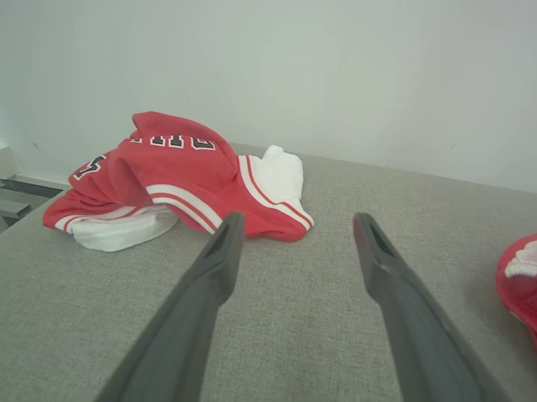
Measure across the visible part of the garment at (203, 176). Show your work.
Actual size ≈ 23.7 cm
Opposite edges: (71, 184), (302, 171)
Apparent size = √((302 - 71)² + (184 - 171)²) = 231 px
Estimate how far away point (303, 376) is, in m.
0.164
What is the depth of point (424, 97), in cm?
52.4
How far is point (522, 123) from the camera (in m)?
0.521
